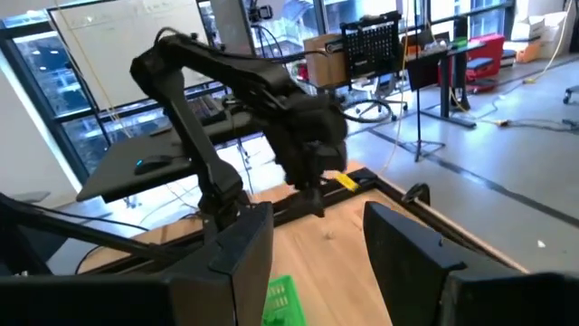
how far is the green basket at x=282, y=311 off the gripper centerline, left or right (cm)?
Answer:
Close to 3.1 centimeters to the left.
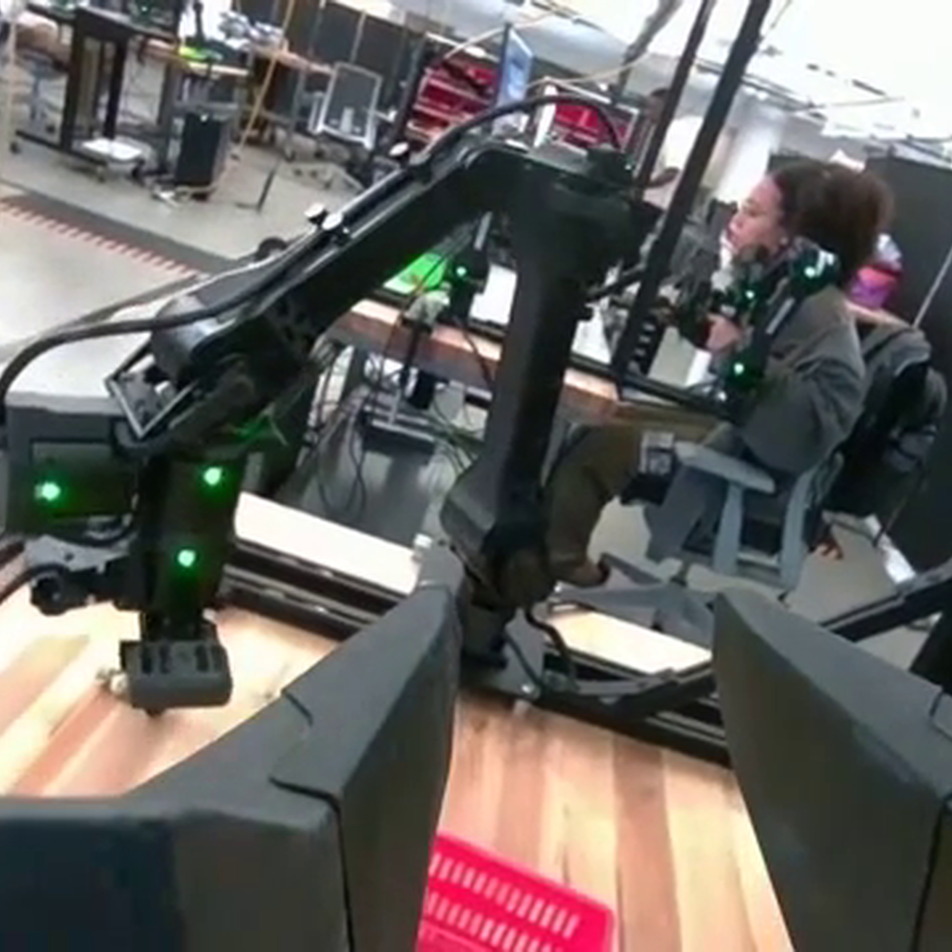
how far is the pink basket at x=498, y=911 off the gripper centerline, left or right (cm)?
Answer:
Close to 2.3 centimeters to the left.
